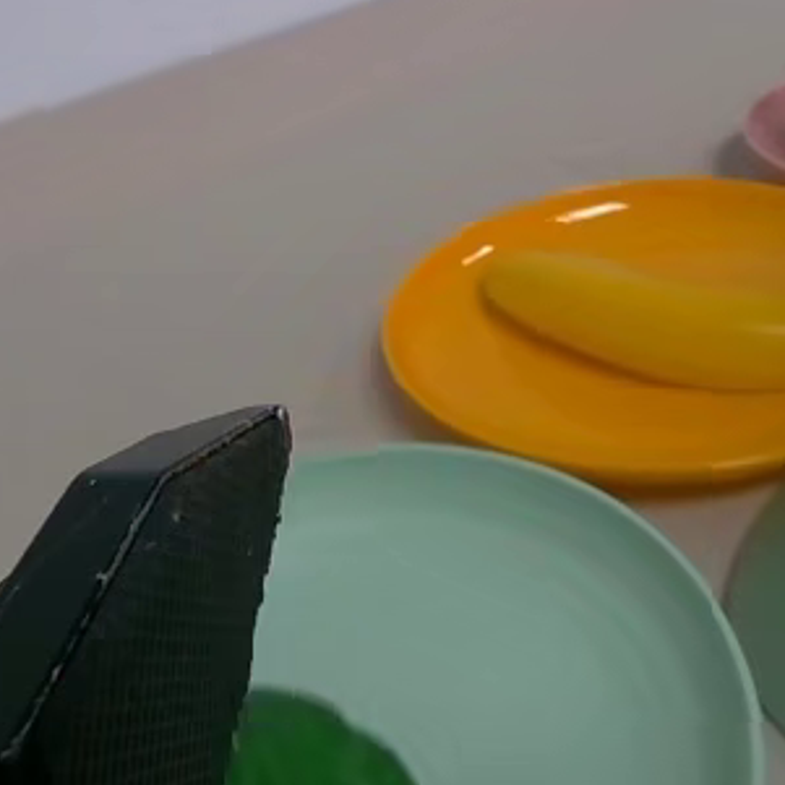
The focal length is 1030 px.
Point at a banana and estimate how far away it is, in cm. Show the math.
Location: (653, 327)
Edges: (688, 385), (698, 286)
Size in pixels = sqrt((698 - 688)^2 + (385 - 286)^2) = 100 px
Real size: about 3.3 cm
Depth = focal length * real size / size in pixels = 1030 * 3.3 / 100 = 34.0 cm
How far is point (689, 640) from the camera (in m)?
0.232
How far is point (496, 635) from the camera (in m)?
0.251
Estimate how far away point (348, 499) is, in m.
0.288
